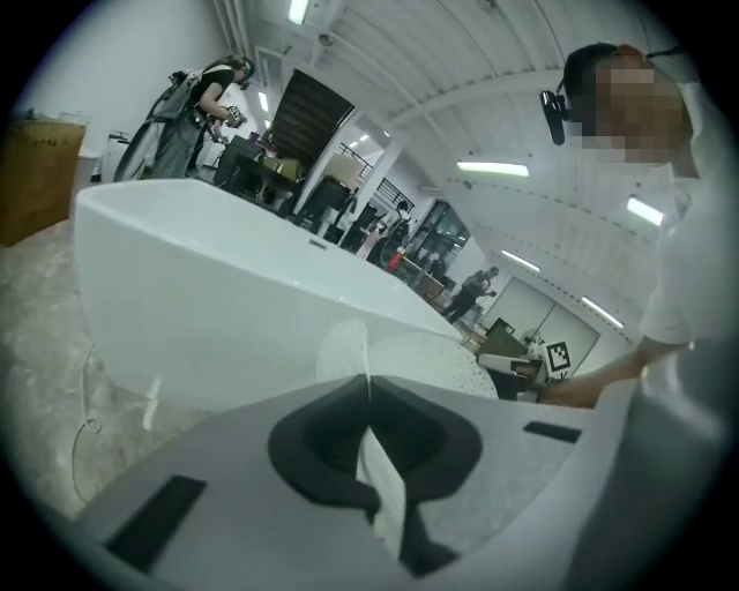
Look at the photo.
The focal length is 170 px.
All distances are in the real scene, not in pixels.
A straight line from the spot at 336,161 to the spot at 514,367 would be 4.9 m long.
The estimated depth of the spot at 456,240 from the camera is 5.4 m.
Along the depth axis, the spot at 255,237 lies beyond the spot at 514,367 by 0.2 m.
